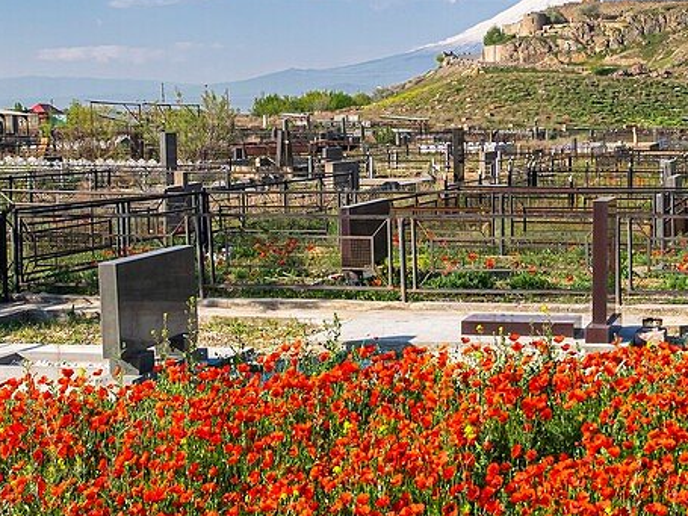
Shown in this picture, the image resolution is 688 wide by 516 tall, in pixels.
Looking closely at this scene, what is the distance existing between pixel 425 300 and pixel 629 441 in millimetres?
8160

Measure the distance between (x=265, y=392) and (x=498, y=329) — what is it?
14.5 feet

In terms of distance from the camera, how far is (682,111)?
74088 mm

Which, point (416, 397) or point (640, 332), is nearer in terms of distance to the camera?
point (416, 397)

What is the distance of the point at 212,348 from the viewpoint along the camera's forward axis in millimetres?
11667

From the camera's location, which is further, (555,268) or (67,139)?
(67,139)

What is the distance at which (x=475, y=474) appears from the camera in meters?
5.71

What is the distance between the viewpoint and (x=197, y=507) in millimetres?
5517

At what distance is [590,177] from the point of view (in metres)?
28.1

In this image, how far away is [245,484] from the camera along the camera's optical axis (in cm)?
576

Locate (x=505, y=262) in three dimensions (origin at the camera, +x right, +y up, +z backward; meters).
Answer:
(2.44, -0.07, -16.07)

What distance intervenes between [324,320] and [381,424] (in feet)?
22.5

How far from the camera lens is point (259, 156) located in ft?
134

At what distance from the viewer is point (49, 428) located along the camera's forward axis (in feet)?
20.8

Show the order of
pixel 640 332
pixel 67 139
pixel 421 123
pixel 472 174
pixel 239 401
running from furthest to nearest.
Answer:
pixel 421 123
pixel 67 139
pixel 472 174
pixel 640 332
pixel 239 401

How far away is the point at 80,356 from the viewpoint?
425 inches

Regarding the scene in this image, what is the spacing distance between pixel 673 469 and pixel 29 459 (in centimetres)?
326

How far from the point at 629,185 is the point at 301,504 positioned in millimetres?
20328

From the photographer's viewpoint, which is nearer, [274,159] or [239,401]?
[239,401]

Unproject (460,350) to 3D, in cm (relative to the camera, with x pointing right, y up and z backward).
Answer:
(114, -90, -1043)

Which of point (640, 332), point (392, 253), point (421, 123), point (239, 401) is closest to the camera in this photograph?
point (239, 401)

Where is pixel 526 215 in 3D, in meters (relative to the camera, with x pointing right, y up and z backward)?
(2.65, 0.61, -15.39)

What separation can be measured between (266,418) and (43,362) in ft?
16.0
